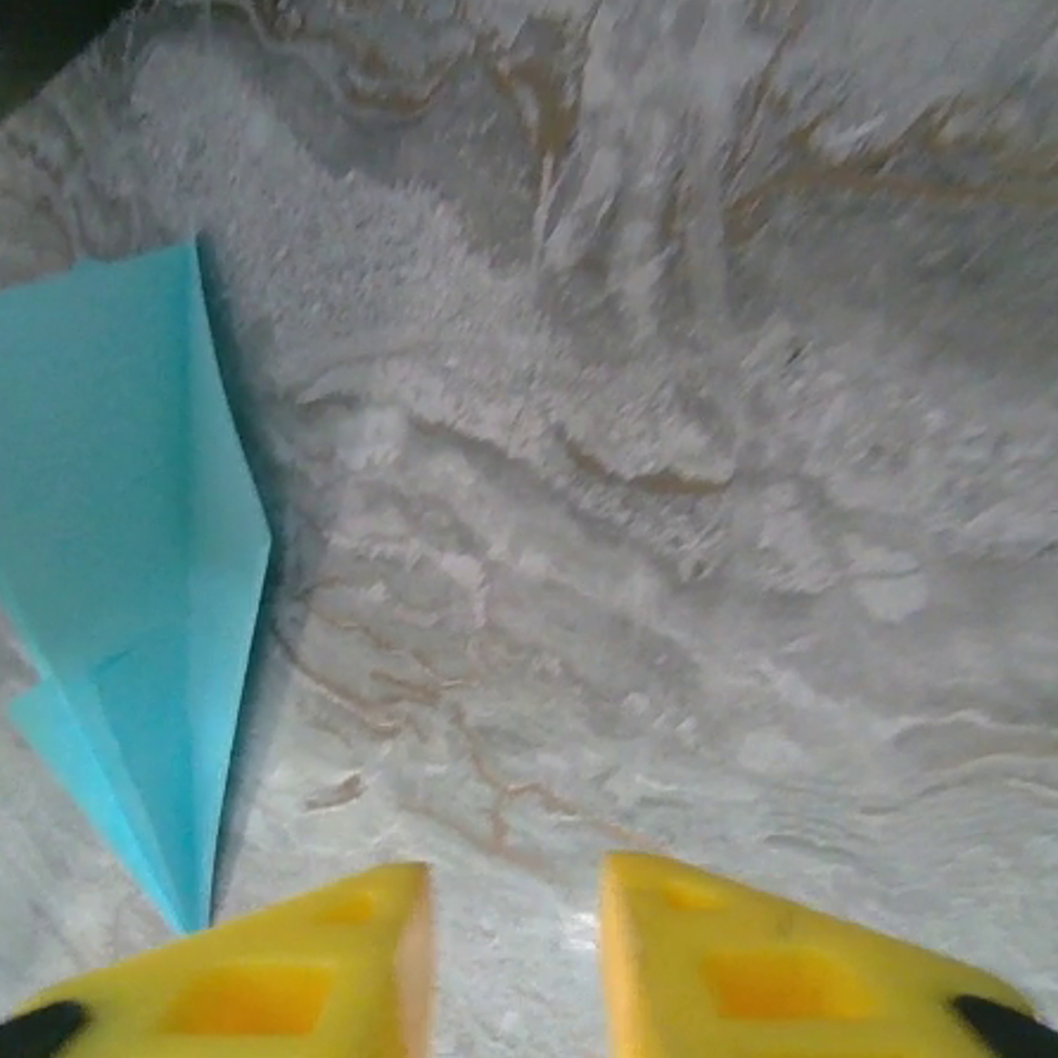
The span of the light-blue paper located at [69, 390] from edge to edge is 2.6 in.
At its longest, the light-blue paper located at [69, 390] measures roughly 6.7 in.
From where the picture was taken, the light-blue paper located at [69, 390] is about 9.5 in away.
